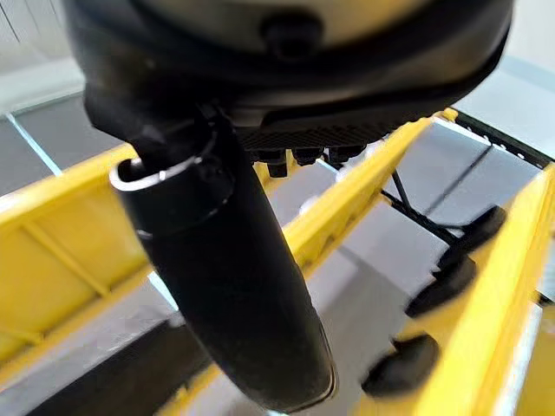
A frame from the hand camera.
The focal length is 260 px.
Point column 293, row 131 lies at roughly 67 mm from the camera.
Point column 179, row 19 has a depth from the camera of 42 mm.
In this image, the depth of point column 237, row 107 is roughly 56 mm.
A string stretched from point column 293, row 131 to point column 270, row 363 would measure 68 mm.
